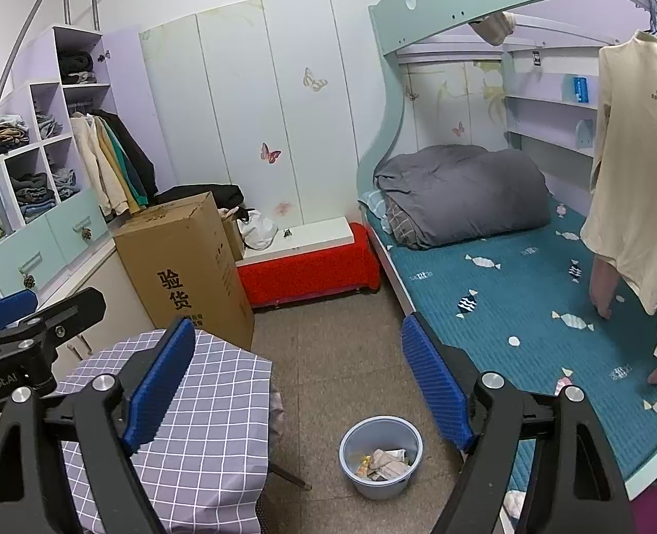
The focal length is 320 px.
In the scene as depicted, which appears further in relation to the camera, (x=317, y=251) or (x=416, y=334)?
(x=317, y=251)

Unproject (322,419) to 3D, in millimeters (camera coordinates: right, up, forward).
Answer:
(-14, -645, 1232)

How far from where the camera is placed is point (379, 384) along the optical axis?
134.7cm

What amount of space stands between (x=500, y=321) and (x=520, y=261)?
15.94 inches

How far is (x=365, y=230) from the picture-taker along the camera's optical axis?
194.0 centimetres

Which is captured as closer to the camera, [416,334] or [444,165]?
[416,334]

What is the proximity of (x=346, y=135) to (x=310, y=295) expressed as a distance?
970 millimetres

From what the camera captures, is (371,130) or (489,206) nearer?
(489,206)

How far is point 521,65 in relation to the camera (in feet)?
4.74

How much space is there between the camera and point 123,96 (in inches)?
54.24

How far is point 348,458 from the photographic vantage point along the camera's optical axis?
0.88 m

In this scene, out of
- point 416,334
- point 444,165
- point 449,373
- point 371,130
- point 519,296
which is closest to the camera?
point 449,373

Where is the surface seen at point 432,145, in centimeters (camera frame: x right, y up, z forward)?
(67.4, 75.3, 183.2)

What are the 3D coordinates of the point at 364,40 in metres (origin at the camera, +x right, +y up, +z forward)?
(0.244, 1.291, 1.480)

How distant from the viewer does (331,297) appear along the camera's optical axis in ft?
6.42

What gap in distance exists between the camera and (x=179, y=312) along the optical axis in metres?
1.42

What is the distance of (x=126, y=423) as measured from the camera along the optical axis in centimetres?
6.1

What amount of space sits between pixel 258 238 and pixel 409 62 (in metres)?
1.39

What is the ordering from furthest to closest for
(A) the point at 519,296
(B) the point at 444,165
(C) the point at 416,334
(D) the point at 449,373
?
(B) the point at 444,165 → (A) the point at 519,296 → (C) the point at 416,334 → (D) the point at 449,373

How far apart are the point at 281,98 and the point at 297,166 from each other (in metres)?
0.42

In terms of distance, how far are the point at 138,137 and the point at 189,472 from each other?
1.81m

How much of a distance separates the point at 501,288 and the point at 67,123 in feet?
6.67

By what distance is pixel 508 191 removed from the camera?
4.244 feet
